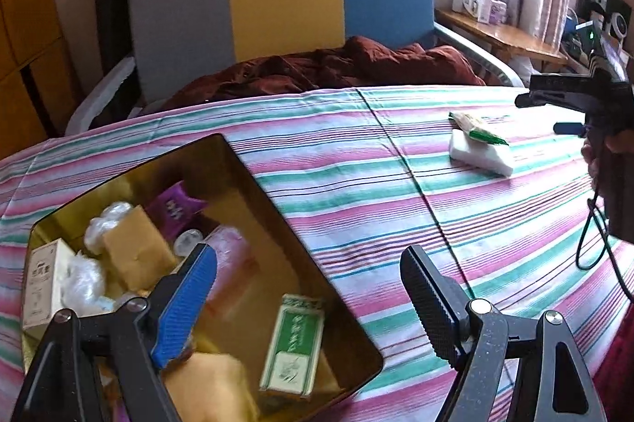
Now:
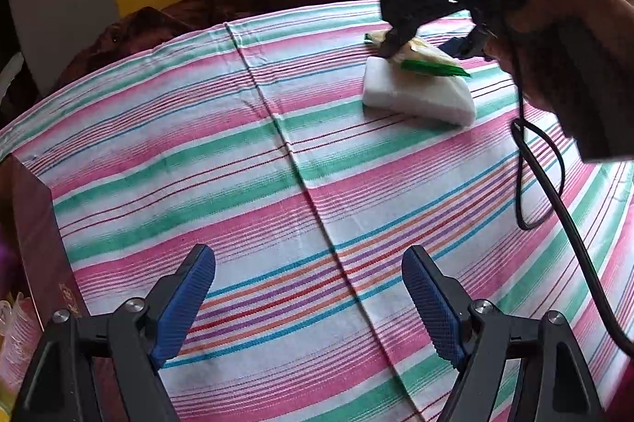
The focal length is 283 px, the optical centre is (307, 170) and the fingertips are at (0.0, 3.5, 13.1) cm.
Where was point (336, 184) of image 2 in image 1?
[437, 195]
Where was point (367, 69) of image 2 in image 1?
[453, 136]
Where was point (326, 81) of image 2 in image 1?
[429, 141]
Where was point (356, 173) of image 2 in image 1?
[447, 191]
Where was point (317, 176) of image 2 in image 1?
[427, 190]
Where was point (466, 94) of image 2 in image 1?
[509, 157]
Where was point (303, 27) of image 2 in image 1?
[411, 102]
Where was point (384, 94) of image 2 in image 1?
[462, 152]
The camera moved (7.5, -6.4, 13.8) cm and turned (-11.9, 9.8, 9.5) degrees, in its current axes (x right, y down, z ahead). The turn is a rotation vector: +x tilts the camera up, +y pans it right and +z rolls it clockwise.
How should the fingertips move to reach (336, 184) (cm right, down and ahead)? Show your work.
Same point in image 1: (437, 195)
Lens distortion: small
Corrected for the turn = (437, 195) rotated by (11.9, -9.8, -9.5) degrees = (381, 119)
Disparity in y = 119 − 184 = -65 px
Pixels from centre = 119 − 170 = -51 px
Depth = (focal length × move down − pixels from centre × move ahead) / disparity = (283 × (-6.4) − (-51) × 13.8) / (-65) = (-1811.2 − (-703.8)) / (-65) = -1107.4 / (-65) = 17.0 cm
Right of the camera = (x − centre x) × depth / focal length = (336 − 307) × 17.0 / 283 = 1.7 cm
Down from the camera = (y − centre y) × depth / focal length = (184 − 170) × 17.0 / 283 = 0.8 cm
Offset = (right, down, depth) − fingertips = (1.7, 0.8, 17.0) − (0.0, 3.5, 13.1) = (1.7, -2.7, 3.9) cm
Would closing now pinch that exact spot? no
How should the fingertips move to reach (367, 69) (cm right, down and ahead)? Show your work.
Same point in image 1: (453, 136)
Lens distortion: too large to triangulate
Estimated depth ≈ 22.2 cm
Right of the camera ≈ 5.0 cm
Down from the camera ≈ -8.5 cm
Offset = (right, down, depth) − fingertips = (5.0, -8.5, 22.2) − (0.0, 3.5, 13.1) = (5.0, -12.0, 9.1) cm
Would closing now pinch that exact spot? no
